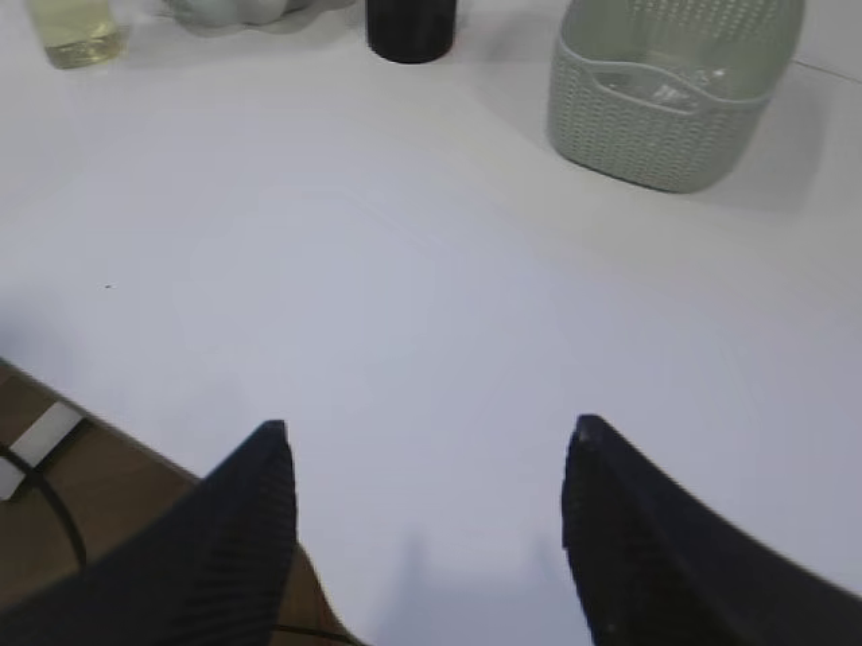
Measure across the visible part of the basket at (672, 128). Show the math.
True size ≈ 14.3 cm
Opposite edges: (548, 96), (771, 96)
Size in the image = 771 − 548 = 223 px
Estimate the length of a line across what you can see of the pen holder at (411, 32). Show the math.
True size ≈ 7.7 cm
Opposite edges: (367, 32), (455, 32)
Size in the image = 455 − 367 = 88 px
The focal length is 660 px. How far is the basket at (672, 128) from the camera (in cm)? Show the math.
Depth = focal length × true size / size in the image = 660 × 14.3 / 223 = 42.3 cm
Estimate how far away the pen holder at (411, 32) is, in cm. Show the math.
Depth = focal length × true size / size in the image = 660 × 7.7 / 88 = 57.8 cm
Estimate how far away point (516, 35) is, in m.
0.61
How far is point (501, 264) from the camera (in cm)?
44.4
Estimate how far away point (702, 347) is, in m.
0.41
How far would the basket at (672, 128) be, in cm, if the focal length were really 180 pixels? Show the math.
Depth = focal length × true size / size in the image = 180 × 14.3 / 223 = 11.5 cm
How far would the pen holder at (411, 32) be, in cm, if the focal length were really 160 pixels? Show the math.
Depth = focal length × true size / size in the image = 160 × 7.7 / 88 = 14.0 cm
